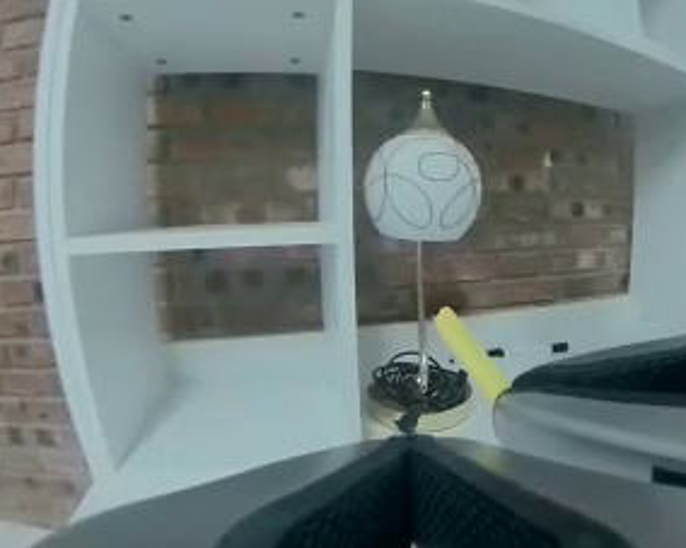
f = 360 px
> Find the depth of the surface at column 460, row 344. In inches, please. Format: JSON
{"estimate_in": 5.1}
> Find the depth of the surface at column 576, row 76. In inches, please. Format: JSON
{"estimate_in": 18.6}
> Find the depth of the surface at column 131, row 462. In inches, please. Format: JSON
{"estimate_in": 14.4}
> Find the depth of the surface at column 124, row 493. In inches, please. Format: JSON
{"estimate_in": 13.0}
